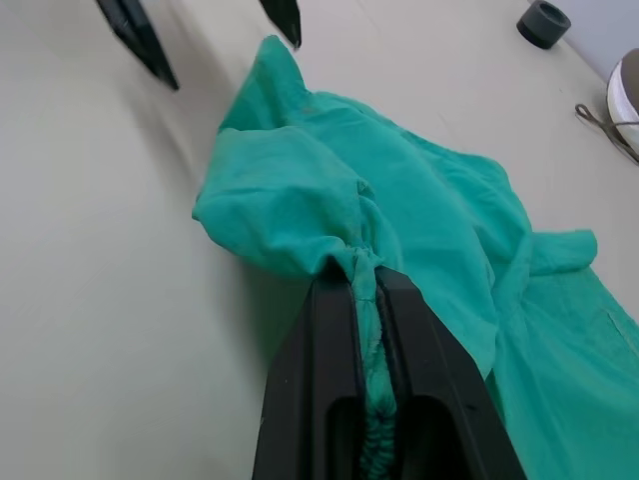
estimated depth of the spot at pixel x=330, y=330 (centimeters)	6.6
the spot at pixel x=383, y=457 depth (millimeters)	63
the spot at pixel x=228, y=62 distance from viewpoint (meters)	0.308
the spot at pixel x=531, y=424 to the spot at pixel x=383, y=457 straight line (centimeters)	18.3
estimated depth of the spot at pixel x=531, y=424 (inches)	8.0
